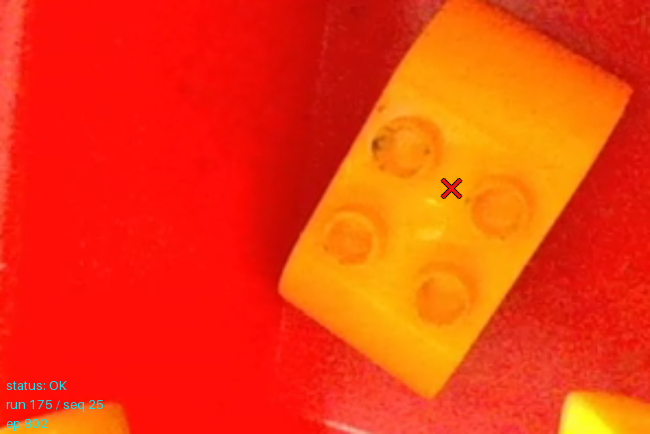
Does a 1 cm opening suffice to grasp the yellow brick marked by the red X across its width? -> No.
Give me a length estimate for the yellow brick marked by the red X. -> About 5.5 cm.
